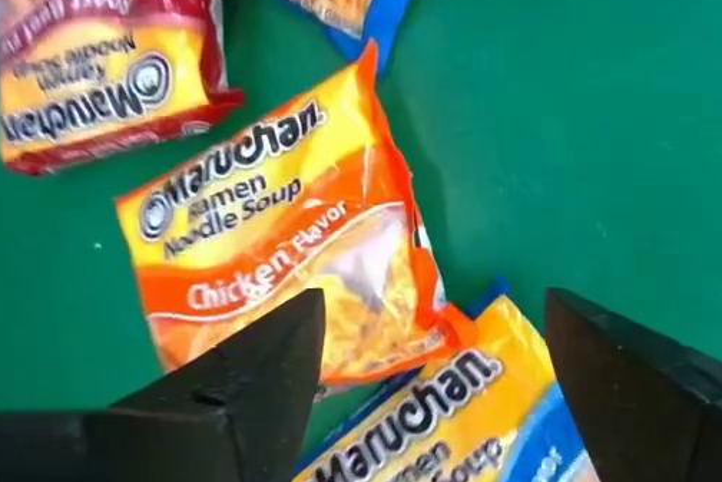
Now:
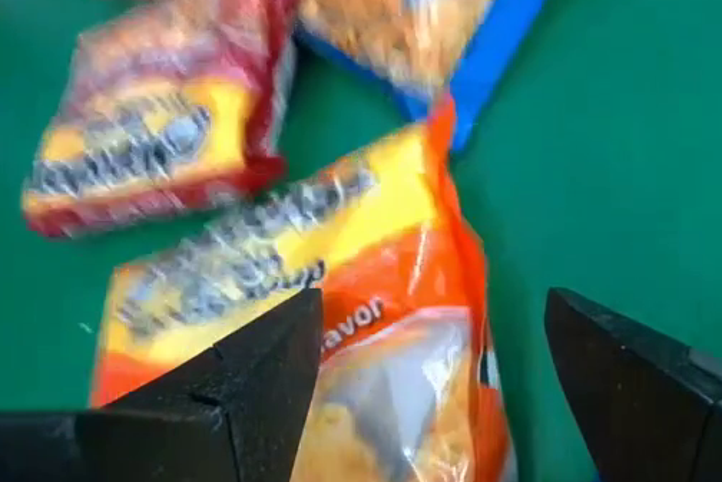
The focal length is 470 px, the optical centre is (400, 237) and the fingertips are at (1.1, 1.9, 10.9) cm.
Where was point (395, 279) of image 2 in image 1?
[352, 187]
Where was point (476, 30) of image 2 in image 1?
out of view
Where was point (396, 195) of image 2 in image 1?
[342, 126]
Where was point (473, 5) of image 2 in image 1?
out of view
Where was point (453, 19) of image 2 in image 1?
out of view
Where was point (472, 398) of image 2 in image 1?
[411, 256]
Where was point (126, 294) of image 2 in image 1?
[142, 219]
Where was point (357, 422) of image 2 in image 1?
[345, 282]
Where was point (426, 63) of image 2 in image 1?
[347, 1]
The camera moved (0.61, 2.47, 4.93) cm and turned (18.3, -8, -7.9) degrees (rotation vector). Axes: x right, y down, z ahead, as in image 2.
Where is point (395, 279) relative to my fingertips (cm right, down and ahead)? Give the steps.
Match in image 1: (352, 187)
Lens distortion: small
With the camera's turn undone = (352, 187) rotated by (-18.3, 8, 7.9) degrees = (415, 337)
Shift in y = 337 - 279 = 58 px
Pixels from centre = 337 - 237 = 100 px
Depth = (focal length * move down - pixels from centre * move ahead) / shift = (470 * 2.47 - 100 * 4.93) / 58 = (1160.9 - 493) / 58 = 667.9 / 58 = 11.5 cm
Right of the camera = (x - centre x) * depth / focal length = (395 - 400) * 11.5 / 470 = -0.1 cm
Down from the camera = (y - centre y) * depth / focal length = (279 - 237) * 11.5 / 470 = 1.0 cm
Offset = (right, down, depth) - fingertips = (-0.1, 1.0, 11.5) - (1.1, 1.9, 10.9) = (-1.2, -0.9, 0.6) cm
Is that point where the fingertips would close? maybe
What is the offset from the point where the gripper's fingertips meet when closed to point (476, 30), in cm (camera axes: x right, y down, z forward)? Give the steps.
Match in image 1: out of view, so can't triangulate
Depth: about 14.0 cm
Right of the camera = (x - centre x) * depth / focal length = (476 - 400) * 14.0 / 470 = 2.3 cm
Down from the camera = (y - centre y) * depth / focal length = (30 - 237) * 14.0 / 470 = -6.2 cm
Offset = (right, down, depth) - fingertips = (2.3, -6.2, 14.0) - (1.1, 1.9, 10.9) = (1.2, -8.1, 3.1) cm
Is that point where the fingertips would close? no
